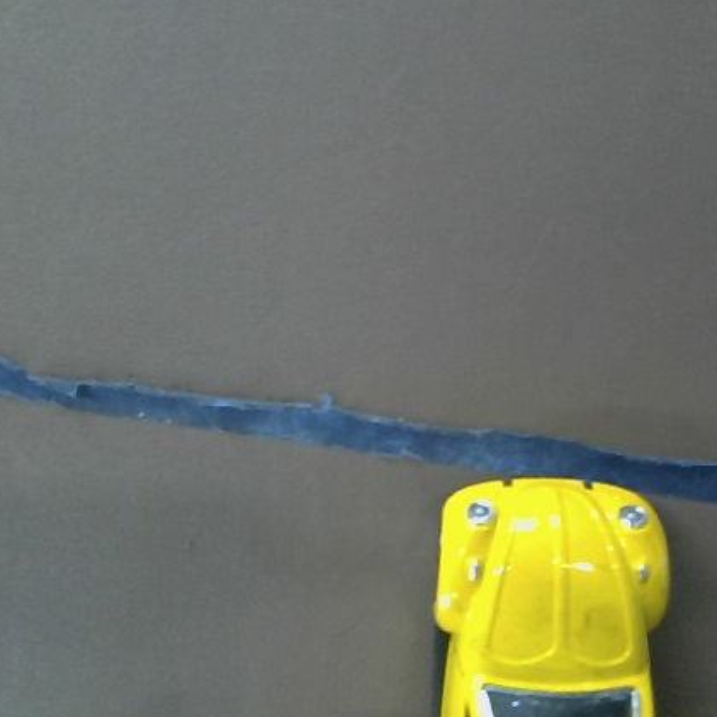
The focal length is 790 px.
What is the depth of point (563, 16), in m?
0.17
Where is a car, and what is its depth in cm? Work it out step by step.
Pixel: (553, 564)
Endpoints: (435, 602), (666, 602)
Size in the image = 666 - 435 = 231 px
Actual size ≈ 4.7 cm
Distance from the camera = focal length · actual size / size in the image = 790 · 4.7 / 231 = 16.1 cm
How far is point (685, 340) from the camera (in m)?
0.18
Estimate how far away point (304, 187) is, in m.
0.18
